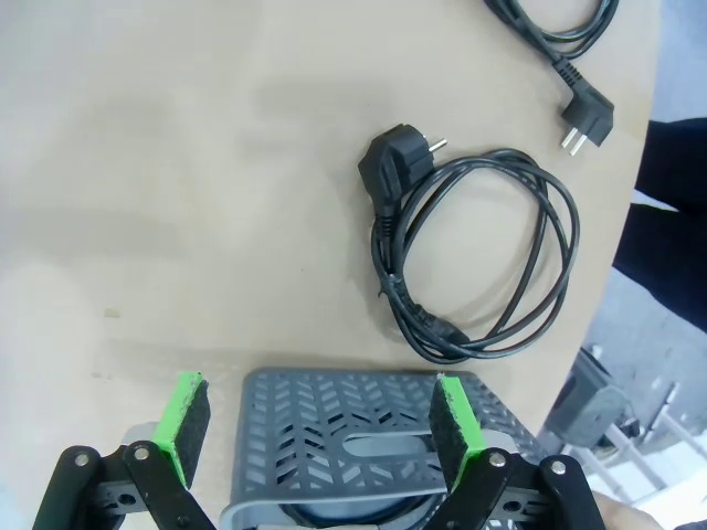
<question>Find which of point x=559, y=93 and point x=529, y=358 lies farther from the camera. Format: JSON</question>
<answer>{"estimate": "point x=529, y=358"}</answer>
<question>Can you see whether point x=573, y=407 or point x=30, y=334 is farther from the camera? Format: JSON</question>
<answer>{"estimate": "point x=573, y=407"}</answer>
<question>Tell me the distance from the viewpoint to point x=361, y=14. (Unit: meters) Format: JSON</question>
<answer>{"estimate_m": 0.208}</answer>
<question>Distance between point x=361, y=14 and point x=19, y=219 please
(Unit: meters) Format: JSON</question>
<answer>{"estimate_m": 0.263}</answer>
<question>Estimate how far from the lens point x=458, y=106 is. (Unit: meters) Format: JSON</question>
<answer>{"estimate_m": 0.240}</answer>
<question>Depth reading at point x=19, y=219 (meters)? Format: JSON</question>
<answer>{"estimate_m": 0.204}</answer>
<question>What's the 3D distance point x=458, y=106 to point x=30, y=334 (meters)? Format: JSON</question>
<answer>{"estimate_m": 0.353}</answer>
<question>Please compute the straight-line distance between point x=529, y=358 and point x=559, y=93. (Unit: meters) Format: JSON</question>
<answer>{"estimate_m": 0.226}</answer>
